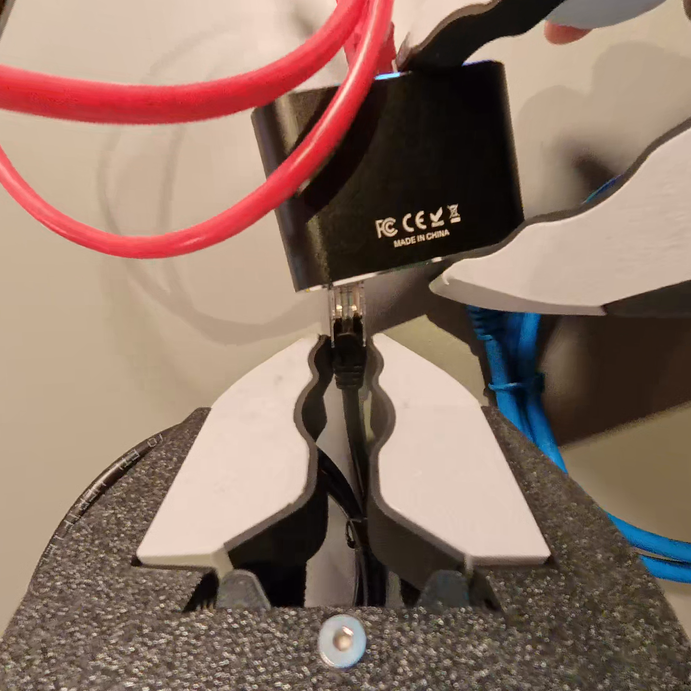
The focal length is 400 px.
- point (x=592, y=458) camera range: 14.4 centimetres
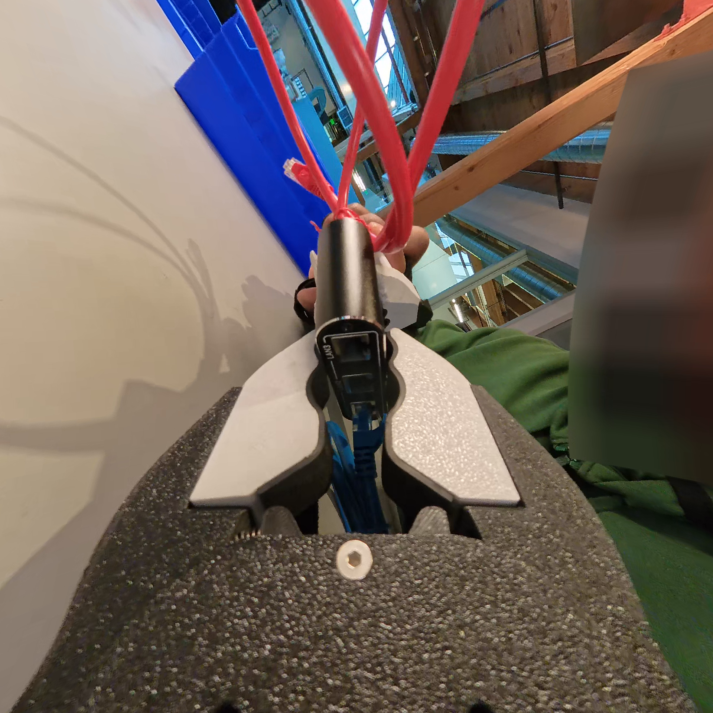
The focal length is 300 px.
- point (x=495, y=87) camera range: 359.5 centimetres
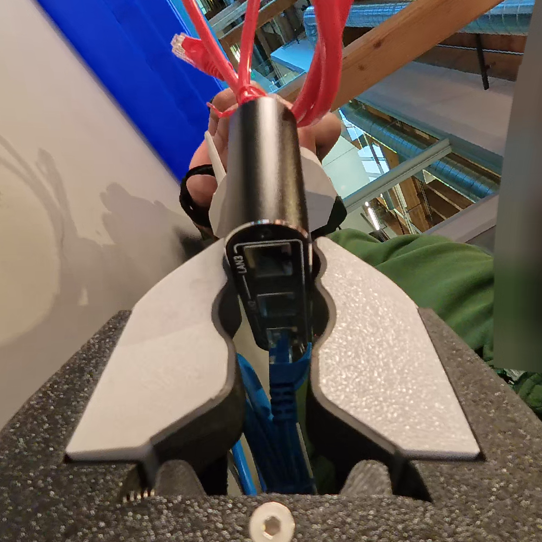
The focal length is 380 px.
- point (x=363, y=11) camera range: 405.8 centimetres
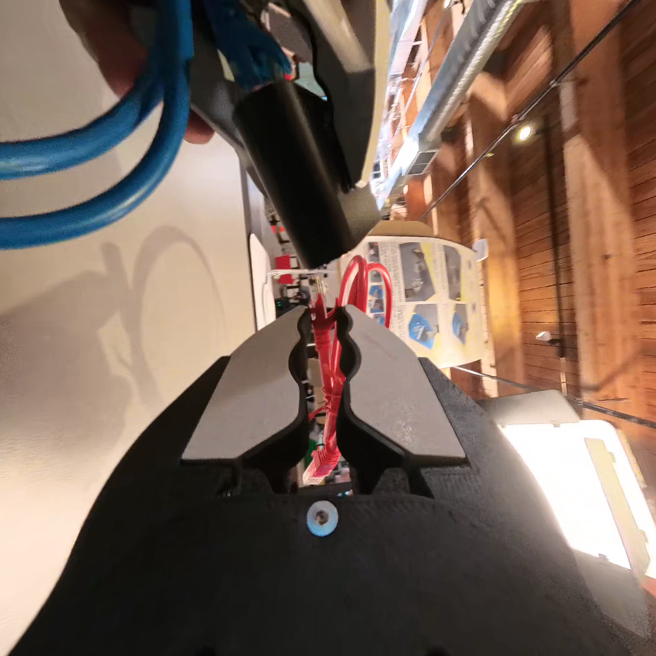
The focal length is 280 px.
- point (x=126, y=369) camera range: 13.2 centimetres
